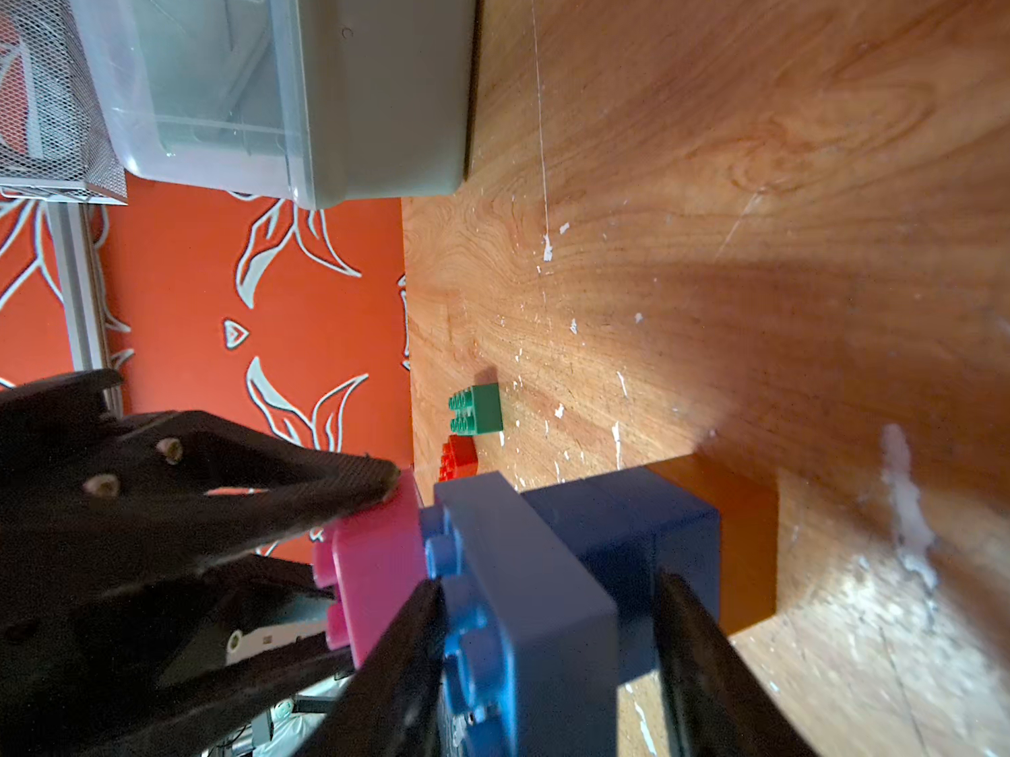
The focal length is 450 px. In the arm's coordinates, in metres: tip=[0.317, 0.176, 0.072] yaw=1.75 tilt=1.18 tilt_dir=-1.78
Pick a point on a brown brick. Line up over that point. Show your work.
Brown brick: at (746, 544)
Spot straight below the gripper: (711, 554)
Error right in the picture ≈ 0.006 m
Error up in the picture ≈ 0.003 m
Picture right, in the arm's axes = (cos(yaw), sin(yaw)) = (cos(1.75), sin(1.75)) = (-0.178, 0.984)
Picture up, in the arm's axes = (-sin(yaw), cos(yaw)) = (-0.984, -0.178)
Move = error right * picture right + error up * picture up = 0.006 * (-0.178, 0.984) + 0.003 * (-0.984, -0.178) = (-0.004, 0.005) m
Goal = tip + move = (0.317, 0.176) + (-0.004, 0.005) = (0.313, 0.181) m
Length of the move = sqrt((-0.004)^2 + 0.005^2) = 0.006 m
Lined up before moving (within 0.02 m)? 0.006 < 0.02, so yes
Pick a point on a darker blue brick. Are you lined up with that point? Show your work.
Darker blue brick: at (622, 530)
Spot straight below the gripper: (711, 554)
Error right in the picture ≈ 0.002 m
Error up in the picture ≈ 0.012 m
Picture right, in the arm's axes = (cos(yaw), sin(yaw)) = (cos(1.75), sin(1.75)) = (-0.178, 0.984)
Picture up, in the arm's axes = (-sin(yaw), cos(yaw)) = (-0.984, -0.178)
Move = error right * picture right + error up * picture up = 0.002 * (-0.178, 0.984) + 0.012 * (-0.984, -0.178) = (-0.012, 0.000) m
Goal = tip + move = (0.317, 0.176) + (-0.012, 0.000) = (0.305, 0.176) m
Length of the move = sqrt((-0.012)^2 + 0.000^2) = 0.012 m
Lined up (within 0.02 m)? 0.012 < 0.02, so yes
